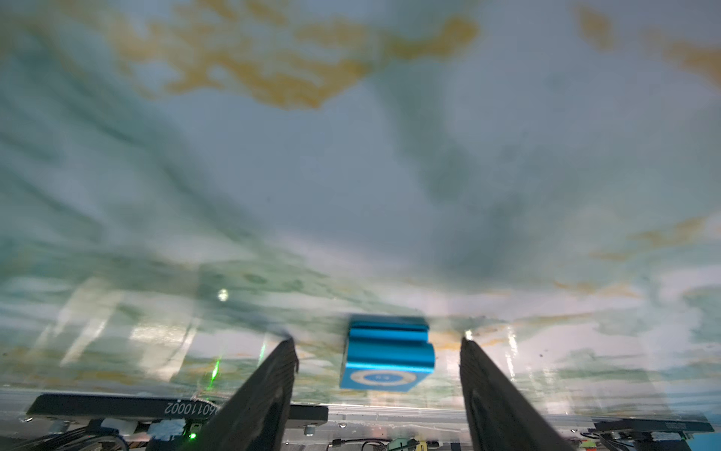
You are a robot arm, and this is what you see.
The spot at pixel (408, 314) lies at roughly 78 mm from the camera.
The camera is separated from the spot at pixel (302, 163) by 38 mm.
The spot at pixel (133, 318) appears at a camera distance of 79 mm.
The vector from the spot at pixel (187, 389) to the spot at pixel (302, 163) has a length of 196 mm.
